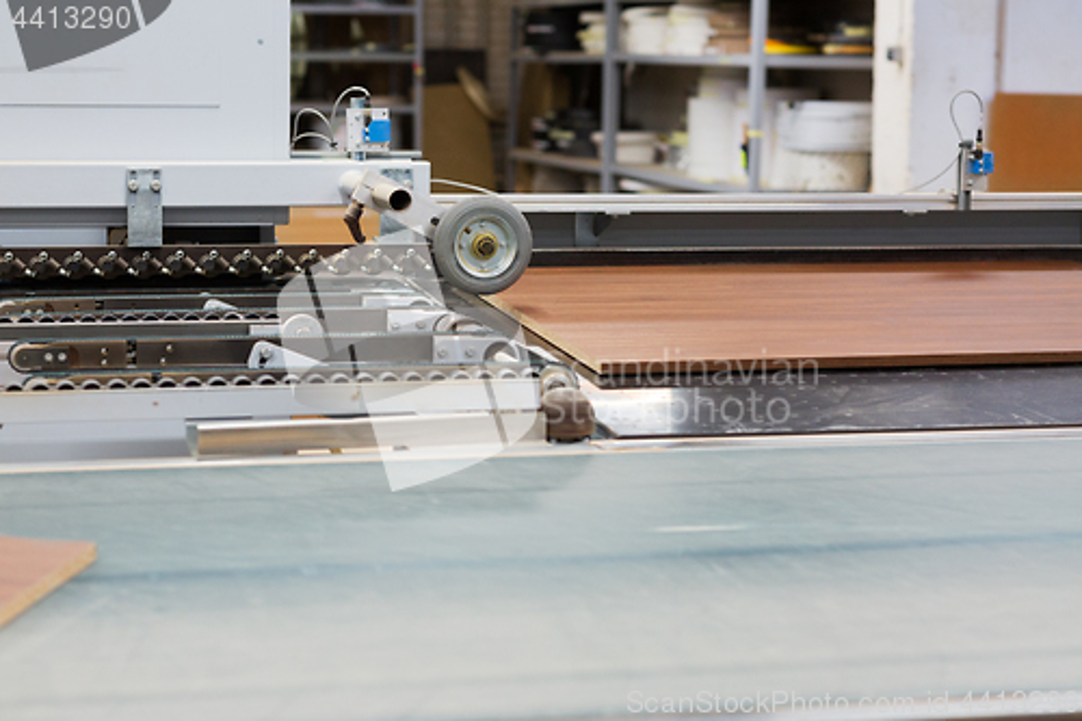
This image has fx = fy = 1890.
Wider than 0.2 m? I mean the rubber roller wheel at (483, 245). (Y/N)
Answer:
N.
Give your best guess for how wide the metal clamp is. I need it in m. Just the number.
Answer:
0.05
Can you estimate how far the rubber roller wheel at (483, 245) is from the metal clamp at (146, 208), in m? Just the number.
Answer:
0.49
